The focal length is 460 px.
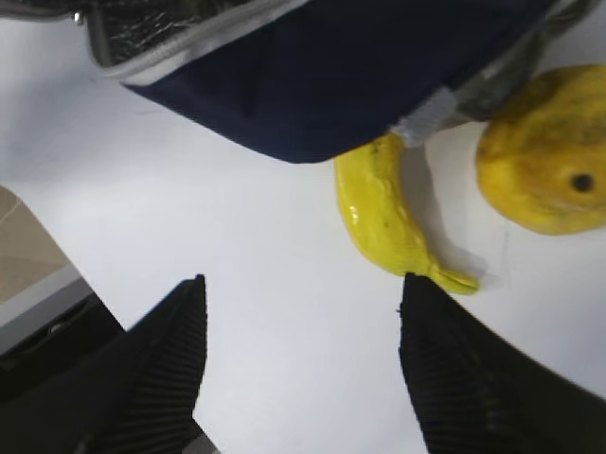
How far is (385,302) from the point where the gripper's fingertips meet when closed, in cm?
15.5

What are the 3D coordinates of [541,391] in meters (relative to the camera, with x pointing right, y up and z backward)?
(0.036, -0.027, -0.071)

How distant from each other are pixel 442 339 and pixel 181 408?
0.185 ft

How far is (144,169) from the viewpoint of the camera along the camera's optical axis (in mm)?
292

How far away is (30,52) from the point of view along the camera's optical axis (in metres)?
0.303

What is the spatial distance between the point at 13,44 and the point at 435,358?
33.2cm

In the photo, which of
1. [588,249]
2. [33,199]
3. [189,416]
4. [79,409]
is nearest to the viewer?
[79,409]

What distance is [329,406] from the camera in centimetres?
28.1

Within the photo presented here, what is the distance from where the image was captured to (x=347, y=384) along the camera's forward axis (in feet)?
0.907

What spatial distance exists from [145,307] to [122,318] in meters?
0.019

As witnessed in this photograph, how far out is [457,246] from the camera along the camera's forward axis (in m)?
0.253

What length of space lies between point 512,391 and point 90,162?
0.291 m

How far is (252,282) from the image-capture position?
0.284 m

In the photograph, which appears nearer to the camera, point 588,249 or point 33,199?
point 588,249

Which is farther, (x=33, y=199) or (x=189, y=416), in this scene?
(x=33, y=199)

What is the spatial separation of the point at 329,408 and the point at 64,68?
0.880ft

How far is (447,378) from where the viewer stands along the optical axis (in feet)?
0.290

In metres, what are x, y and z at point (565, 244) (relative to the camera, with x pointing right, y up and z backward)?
(0.133, -0.018, -0.239)

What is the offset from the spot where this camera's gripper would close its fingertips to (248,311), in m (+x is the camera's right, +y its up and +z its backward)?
(-0.034, -0.037, -0.165)

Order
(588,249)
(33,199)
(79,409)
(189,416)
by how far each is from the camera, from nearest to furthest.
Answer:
(79,409) < (189,416) < (588,249) < (33,199)

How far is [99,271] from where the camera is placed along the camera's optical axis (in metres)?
0.308

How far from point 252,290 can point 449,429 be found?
205 millimetres

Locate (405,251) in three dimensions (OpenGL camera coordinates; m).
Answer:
(0.050, -0.021, -0.231)

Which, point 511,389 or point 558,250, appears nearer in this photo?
point 511,389

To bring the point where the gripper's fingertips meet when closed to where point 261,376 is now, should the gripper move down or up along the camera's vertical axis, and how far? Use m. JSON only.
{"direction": "down", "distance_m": 0.078}

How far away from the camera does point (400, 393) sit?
26.9 cm

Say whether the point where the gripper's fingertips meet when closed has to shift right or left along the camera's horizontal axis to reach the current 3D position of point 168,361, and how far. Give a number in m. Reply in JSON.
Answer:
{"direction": "left", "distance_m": 0.025}
